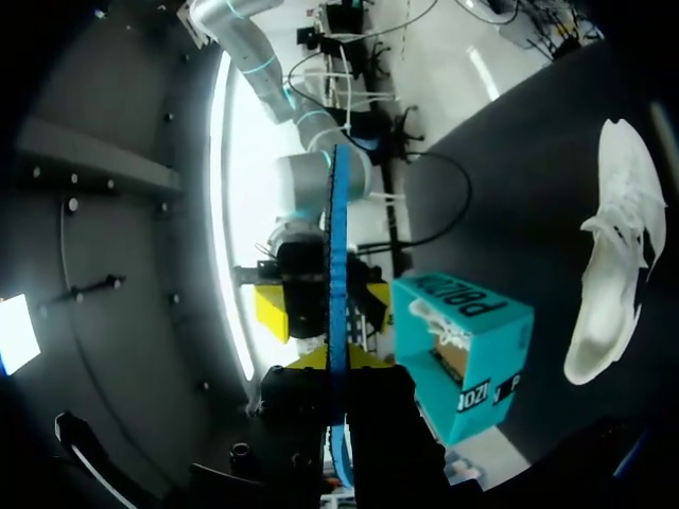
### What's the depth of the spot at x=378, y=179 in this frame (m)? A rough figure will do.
Approximately 3.14 meters.

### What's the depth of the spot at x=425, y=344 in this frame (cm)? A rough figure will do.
The camera is 69 centimeters from the spot at x=425, y=344.

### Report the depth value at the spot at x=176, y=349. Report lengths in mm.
2299 millimeters from the camera.

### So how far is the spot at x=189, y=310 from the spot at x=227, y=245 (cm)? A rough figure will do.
Looks like 114 centimeters.

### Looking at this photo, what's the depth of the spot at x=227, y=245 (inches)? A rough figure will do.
118 inches or so.

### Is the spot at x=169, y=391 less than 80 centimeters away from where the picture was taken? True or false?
False.

